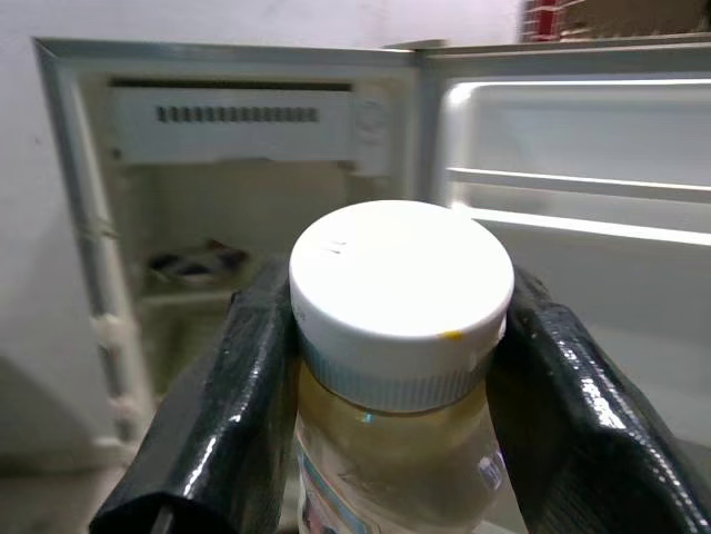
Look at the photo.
Which one's further back, the surface at [103, 156] or the jar at pixel [398, 334]?
[A] the surface at [103, 156] [B] the jar at pixel [398, 334]
Answer: [A]
I need the actual distance from the surface at [522, 338] to the jar at pixel [398, 334], not the on-screen one.
[A] 3.4 centimeters [B] 2.3 centimeters
Answer: [B]
Out of the surface at [63, 170] and the surface at [498, 263], which one is the farther away?
[A] the surface at [63, 170] [B] the surface at [498, 263]
Answer: [A]
I want the one farther from the camera, the surface at [54, 518] or the surface at [490, 339].
[A] the surface at [54, 518] [B] the surface at [490, 339]
Answer: [A]
Range to the surface at [563, 95]?
[A] 44.2 centimeters [B] 91.6 centimeters [C] 190.0 centimeters
Answer: [A]
Estimate how far from the lens the surface at [522, 338] is.
[A] 7.0 centimeters [B] 4.8 centimeters [C] 3.2 centimeters
Answer: [A]
